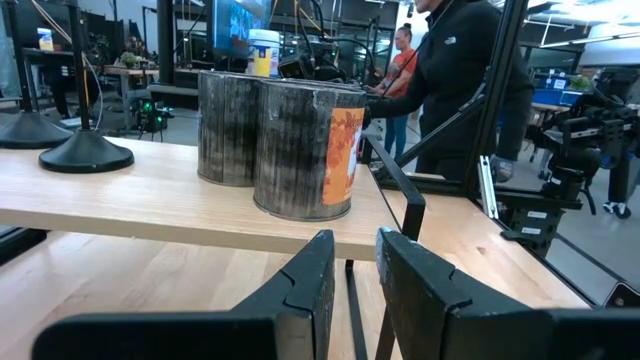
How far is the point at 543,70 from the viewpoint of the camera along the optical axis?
461.4 cm

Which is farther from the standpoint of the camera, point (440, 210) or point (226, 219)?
point (440, 210)

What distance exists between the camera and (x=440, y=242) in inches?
21.17

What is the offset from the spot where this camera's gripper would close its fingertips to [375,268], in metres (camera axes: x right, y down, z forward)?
(0.062, 0.097, 0.332)

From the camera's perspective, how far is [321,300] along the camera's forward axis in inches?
2.69

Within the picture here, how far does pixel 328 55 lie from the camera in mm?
620

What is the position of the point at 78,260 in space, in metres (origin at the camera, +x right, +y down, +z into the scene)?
(-0.290, 0.091, 0.380)

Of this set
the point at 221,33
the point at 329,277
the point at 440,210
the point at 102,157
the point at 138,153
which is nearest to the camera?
the point at 329,277

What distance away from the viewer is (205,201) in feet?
0.760

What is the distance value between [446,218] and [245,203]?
50.4 centimetres

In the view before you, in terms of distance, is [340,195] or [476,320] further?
[340,195]

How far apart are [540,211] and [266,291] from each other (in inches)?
35.20

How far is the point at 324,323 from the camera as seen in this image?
77 millimetres

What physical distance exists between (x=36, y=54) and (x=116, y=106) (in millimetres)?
1027

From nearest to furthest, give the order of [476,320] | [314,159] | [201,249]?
[476,320], [314,159], [201,249]

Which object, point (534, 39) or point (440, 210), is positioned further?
point (534, 39)

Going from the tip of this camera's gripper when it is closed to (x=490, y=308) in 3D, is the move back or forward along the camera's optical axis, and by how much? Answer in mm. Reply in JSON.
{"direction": "back", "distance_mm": 53}

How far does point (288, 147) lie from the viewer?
20.4 centimetres

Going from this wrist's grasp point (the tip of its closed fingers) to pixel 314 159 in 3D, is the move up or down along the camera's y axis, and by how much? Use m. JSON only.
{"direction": "up", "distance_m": 0.034}

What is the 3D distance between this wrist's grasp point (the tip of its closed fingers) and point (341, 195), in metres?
0.118

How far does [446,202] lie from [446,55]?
423mm

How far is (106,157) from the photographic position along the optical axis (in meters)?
0.271

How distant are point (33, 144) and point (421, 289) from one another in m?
0.371

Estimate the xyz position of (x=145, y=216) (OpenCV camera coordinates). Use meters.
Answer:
(-0.110, 0.021, 0.200)

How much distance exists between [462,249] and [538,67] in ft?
17.506

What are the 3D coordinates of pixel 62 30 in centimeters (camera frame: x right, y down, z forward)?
(-295.5, -174.0, 364.0)

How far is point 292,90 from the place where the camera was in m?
0.193
